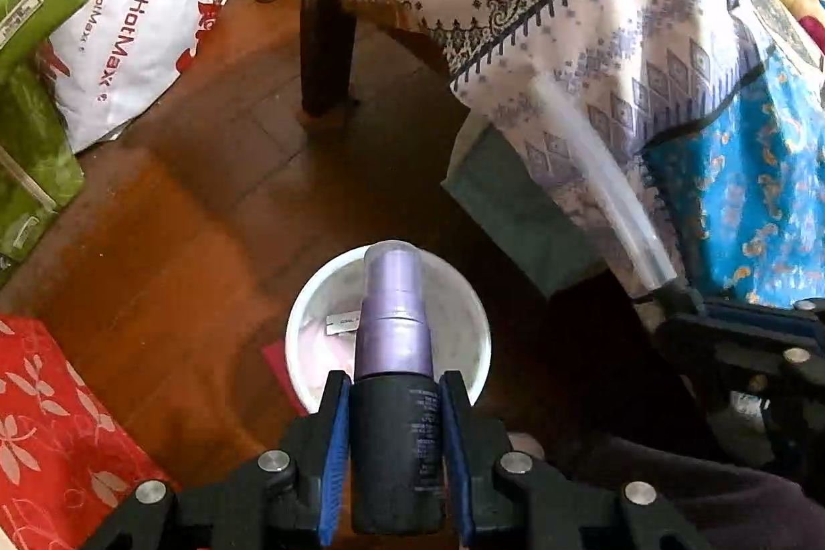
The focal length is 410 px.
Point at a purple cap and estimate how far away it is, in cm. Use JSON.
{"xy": [394, 331], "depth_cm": 11.4}
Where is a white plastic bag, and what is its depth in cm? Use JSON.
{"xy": [134, 39], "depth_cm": 43.7}
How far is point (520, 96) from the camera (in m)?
0.22
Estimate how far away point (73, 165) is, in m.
0.48
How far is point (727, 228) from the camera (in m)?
0.20
